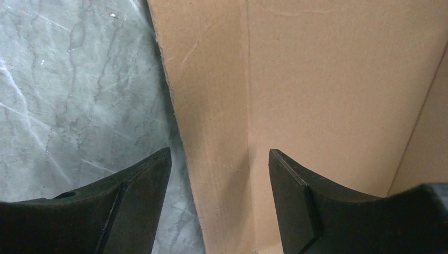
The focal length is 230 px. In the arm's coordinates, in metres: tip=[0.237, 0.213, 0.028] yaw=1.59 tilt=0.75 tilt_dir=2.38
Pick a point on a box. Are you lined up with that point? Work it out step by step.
Box: at (307, 78)
Where the gripper would land if lowered straight down: (211, 148)
Gap right in the image ≈ 0.074 m
Gap up in the image ≈ 0.043 m
Image right, in the arm's axes = (cos(yaw), sin(yaw)) = (cos(1.59), sin(1.59)) = (-0.019, 1.000)
Image up, in the arm's axes = (-sin(yaw), cos(yaw)) = (-1.000, -0.019)
Move = gap right * image right + gap up * image up = 0.074 * (-0.019, 1.000) + 0.043 * (-1.000, -0.019) = (-0.044, 0.073) m
New position = tip + move = (0.237, 0.213) + (-0.044, 0.073) = (0.193, 0.286) m
Length of the move = sqrt((-0.044)^2 + 0.073^2) = 0.085 m
Lined up (within 0.02 m)? 0.085 >= 0.02, so no
